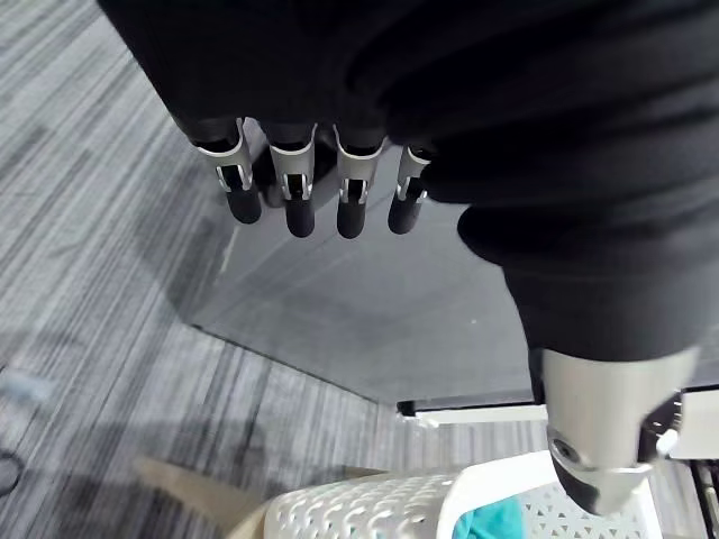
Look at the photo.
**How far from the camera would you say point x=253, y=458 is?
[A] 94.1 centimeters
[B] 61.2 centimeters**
B

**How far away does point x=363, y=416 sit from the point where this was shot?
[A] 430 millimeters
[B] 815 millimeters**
B

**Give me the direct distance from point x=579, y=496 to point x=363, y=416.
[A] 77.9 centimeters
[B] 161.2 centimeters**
A

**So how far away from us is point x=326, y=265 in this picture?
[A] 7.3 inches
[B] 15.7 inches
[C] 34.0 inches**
B

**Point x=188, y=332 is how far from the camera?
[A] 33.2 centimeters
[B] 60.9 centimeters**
B

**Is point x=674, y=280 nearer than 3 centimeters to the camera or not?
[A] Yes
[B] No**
B

